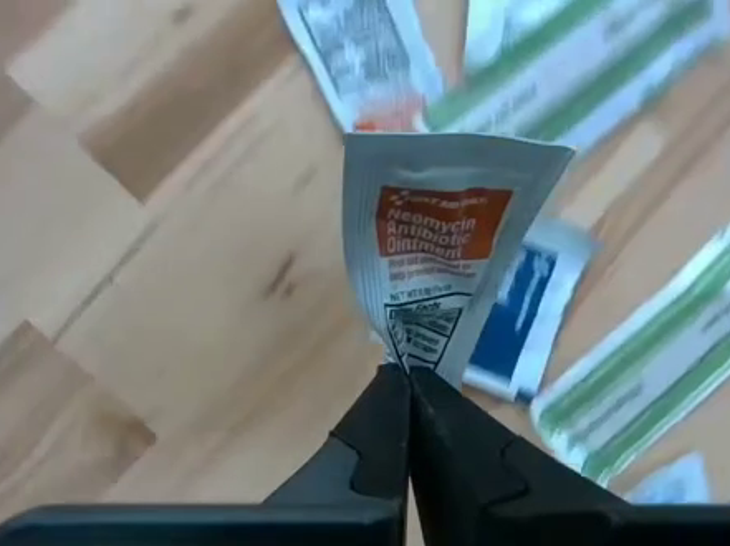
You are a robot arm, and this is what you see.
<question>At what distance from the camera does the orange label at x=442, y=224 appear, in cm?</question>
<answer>10.4 cm</answer>
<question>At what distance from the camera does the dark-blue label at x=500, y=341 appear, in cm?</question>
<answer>15.0 cm</answer>
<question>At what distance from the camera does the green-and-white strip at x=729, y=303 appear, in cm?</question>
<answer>16.0 cm</answer>
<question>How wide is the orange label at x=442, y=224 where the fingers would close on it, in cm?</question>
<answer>1.3 cm</answer>
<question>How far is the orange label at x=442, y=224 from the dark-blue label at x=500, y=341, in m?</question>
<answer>0.058 m</answer>
